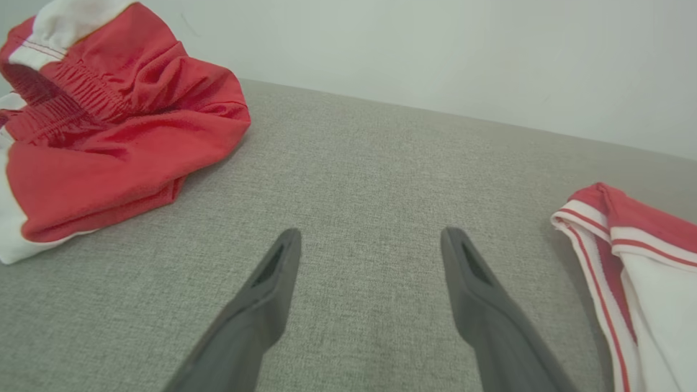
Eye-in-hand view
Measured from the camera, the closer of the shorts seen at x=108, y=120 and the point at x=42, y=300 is the point at x=42, y=300.
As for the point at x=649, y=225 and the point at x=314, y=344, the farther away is the point at x=649, y=225.
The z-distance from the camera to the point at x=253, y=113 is 0.34 m.
